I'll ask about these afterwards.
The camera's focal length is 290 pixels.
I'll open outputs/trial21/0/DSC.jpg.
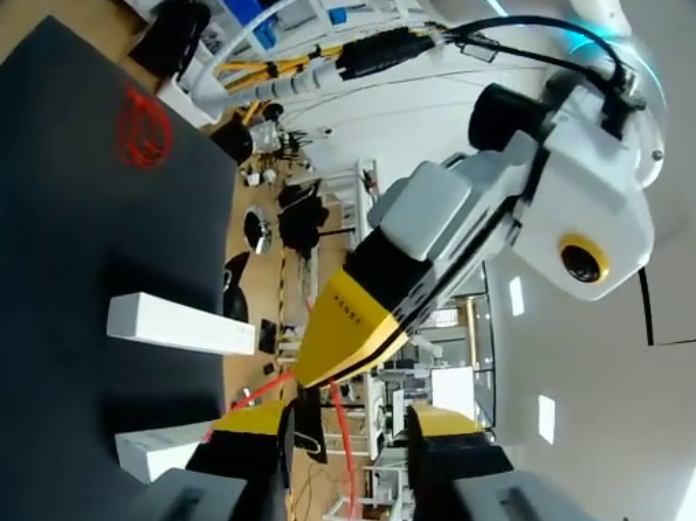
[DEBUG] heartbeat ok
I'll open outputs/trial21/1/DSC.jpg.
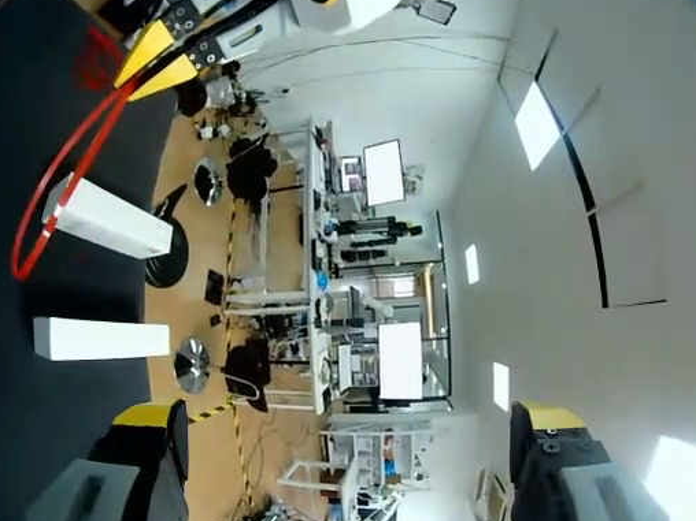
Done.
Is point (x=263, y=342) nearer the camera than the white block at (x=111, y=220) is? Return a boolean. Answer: false
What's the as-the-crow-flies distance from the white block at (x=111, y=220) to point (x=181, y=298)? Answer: approximately 1.45 m
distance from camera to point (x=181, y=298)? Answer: approximately 1.63 m
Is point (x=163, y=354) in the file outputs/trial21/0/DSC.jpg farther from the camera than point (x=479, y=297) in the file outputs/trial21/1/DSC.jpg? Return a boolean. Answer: false
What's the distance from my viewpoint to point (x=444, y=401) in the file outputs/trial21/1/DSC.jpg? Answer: approximately 5.13 m
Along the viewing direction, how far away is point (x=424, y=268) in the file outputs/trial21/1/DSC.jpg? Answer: approximately 6.02 m
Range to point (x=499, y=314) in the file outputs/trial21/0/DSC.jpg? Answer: approximately 5.40 m
